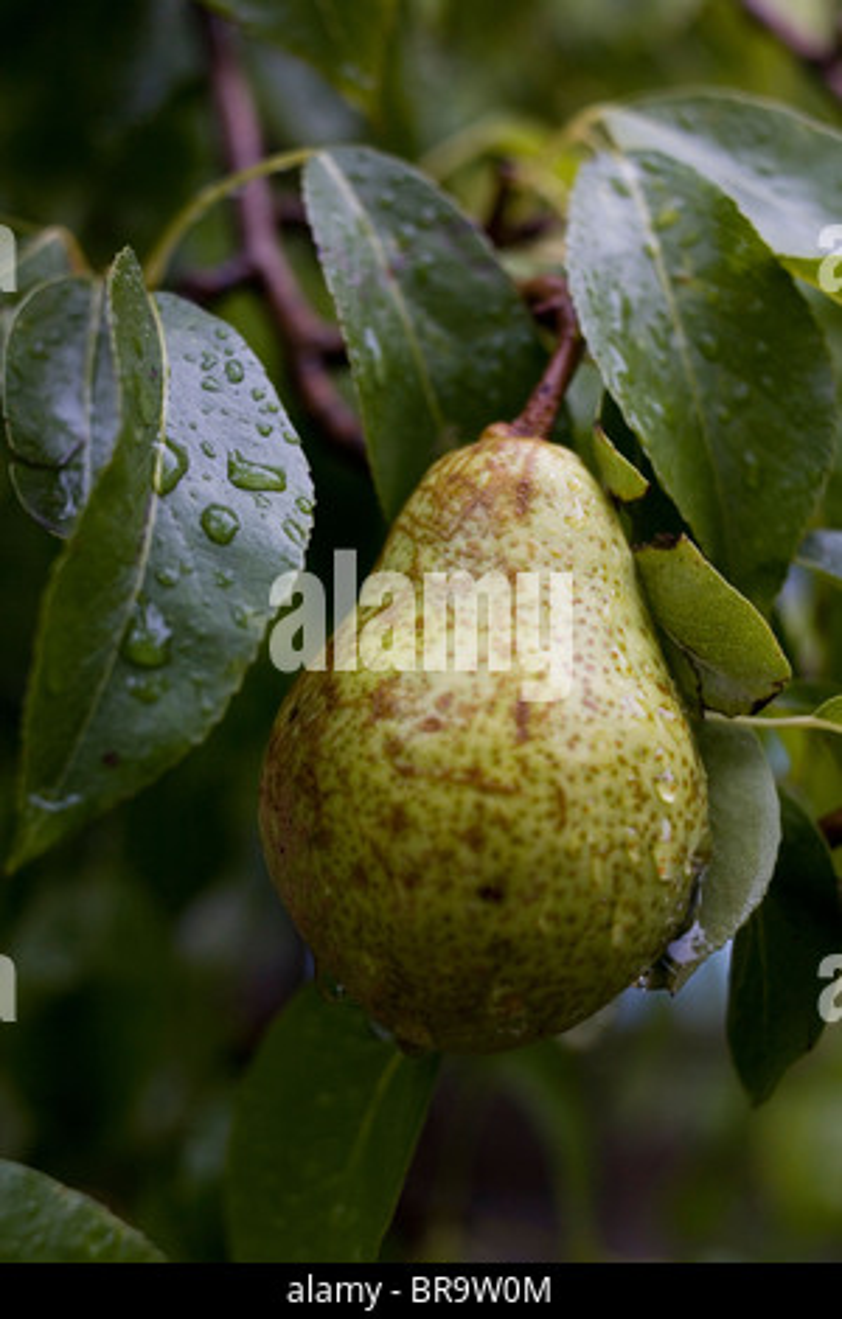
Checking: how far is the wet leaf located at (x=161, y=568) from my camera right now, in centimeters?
roughly 28.7 cm
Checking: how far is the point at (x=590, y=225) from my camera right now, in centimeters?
roughly 35.4 cm
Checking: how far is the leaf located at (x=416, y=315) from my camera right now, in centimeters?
roughly 36.6 cm
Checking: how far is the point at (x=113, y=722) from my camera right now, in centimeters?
roughly 27.7 cm
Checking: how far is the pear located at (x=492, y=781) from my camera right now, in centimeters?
roughly 28.3 cm
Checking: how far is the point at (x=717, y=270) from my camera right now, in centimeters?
roughly 35.3 cm
